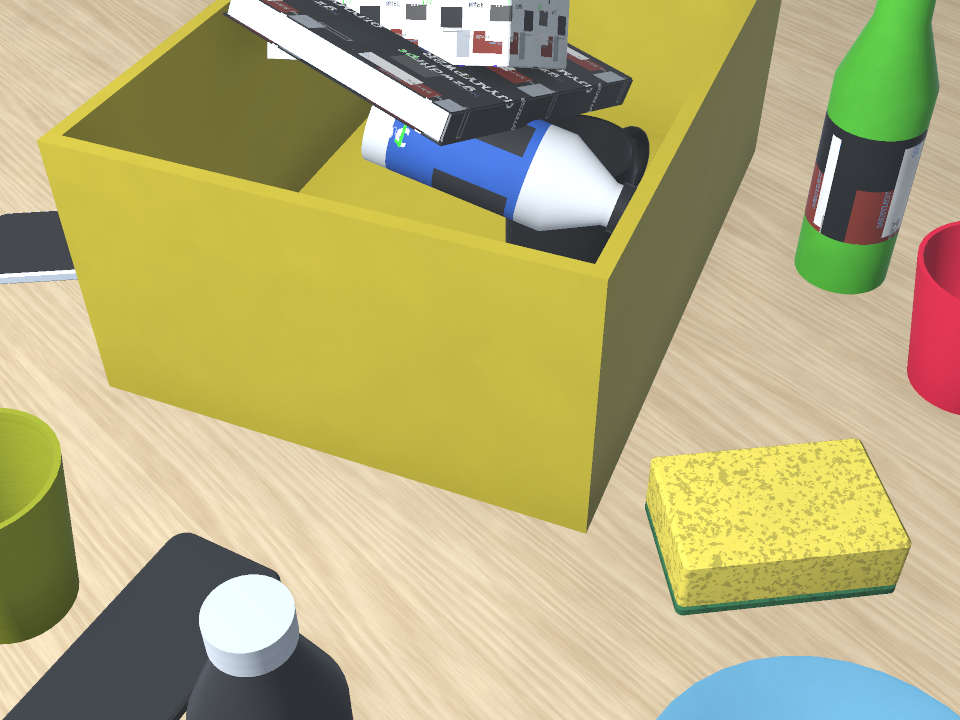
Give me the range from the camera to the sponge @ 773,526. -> about 57.8 centimeters
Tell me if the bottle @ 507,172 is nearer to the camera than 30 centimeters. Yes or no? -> no
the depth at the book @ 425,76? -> about 62.1 centimeters
